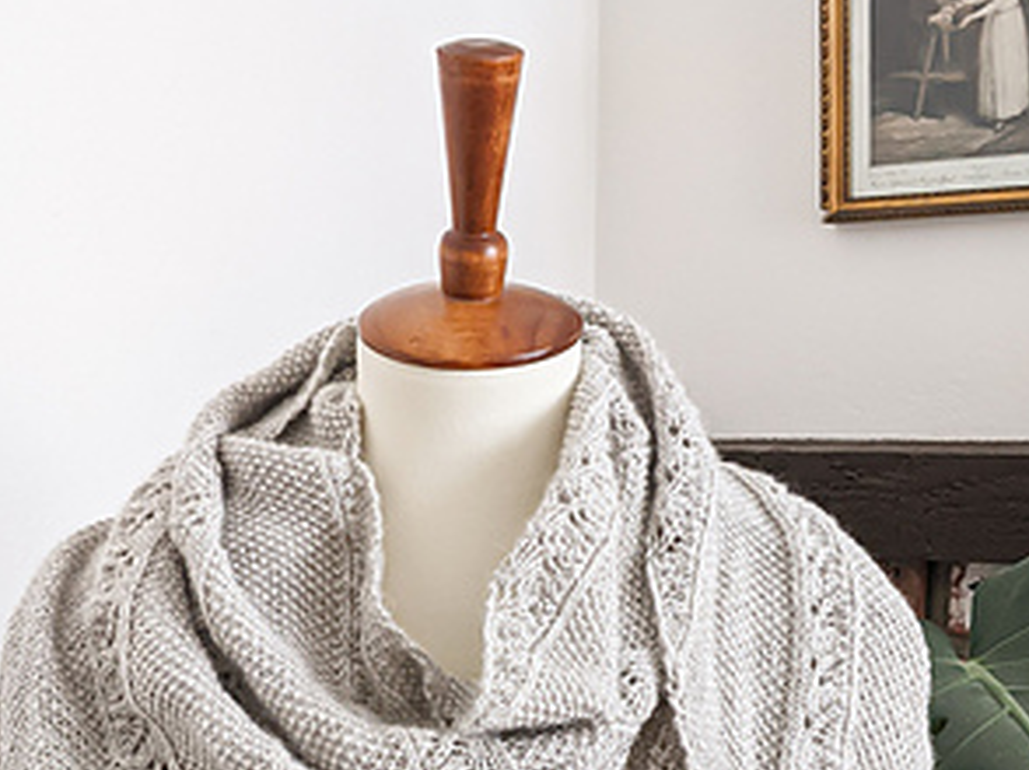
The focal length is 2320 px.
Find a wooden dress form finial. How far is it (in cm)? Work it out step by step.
Pixel: (474, 239)
Edge pixels: (467, 365), (481, 43)
Size in pixels = √((481 - 467)² + (365 - 43)²) = 322 px
Physical size ≈ 14.7 cm
Depth = focal length · physical size / size in pixels = 2320 · 14.7 / 322 = 105.9 cm
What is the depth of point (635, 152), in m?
1.830
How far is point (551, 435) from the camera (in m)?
1.074
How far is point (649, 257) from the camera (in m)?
1.833
